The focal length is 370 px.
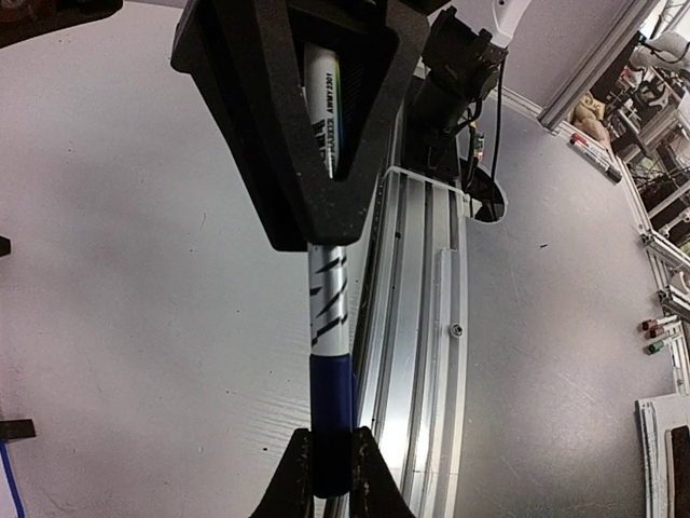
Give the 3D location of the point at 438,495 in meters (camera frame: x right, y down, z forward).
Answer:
(0.078, 0.184, 0.229)

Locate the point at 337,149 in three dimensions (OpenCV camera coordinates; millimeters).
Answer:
(1, -27, 93)

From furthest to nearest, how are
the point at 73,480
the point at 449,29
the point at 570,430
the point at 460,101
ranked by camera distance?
1. the point at 460,101
2. the point at 449,29
3. the point at 570,430
4. the point at 73,480

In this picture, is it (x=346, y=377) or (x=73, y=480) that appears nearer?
(x=346, y=377)

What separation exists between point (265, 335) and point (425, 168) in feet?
0.825

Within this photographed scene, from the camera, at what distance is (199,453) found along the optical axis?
21.4cm

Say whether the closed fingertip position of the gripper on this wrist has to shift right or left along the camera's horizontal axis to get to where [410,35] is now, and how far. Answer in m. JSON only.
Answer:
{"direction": "right", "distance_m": 0.022}

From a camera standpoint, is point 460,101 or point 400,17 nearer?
point 400,17

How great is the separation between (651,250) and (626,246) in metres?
0.108

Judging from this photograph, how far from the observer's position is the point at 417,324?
0.300m

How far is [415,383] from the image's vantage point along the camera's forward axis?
27.3cm

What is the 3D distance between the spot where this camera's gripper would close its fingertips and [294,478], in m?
0.029

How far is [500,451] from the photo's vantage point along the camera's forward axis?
259mm

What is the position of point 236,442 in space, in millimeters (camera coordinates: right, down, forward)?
(-69, 132, 225)

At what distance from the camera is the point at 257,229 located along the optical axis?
31.5 centimetres

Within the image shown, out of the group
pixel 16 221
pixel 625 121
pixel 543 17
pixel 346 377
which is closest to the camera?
pixel 346 377

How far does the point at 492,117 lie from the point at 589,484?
1.714 feet

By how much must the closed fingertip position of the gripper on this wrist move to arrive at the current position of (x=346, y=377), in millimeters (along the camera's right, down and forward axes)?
(2, -20, -3)

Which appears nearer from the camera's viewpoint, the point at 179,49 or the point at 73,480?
the point at 179,49

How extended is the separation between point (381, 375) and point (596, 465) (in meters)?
0.271

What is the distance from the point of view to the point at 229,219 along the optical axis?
31.2 cm

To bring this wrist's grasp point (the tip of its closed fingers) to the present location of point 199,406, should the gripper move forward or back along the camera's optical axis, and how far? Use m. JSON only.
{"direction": "forward", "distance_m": 0.137}

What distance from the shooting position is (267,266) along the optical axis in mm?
301

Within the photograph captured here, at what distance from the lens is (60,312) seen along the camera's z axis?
0.228 meters

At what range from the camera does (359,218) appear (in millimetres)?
91

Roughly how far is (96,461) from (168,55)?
1.529 ft

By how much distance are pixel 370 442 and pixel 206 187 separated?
0.292m
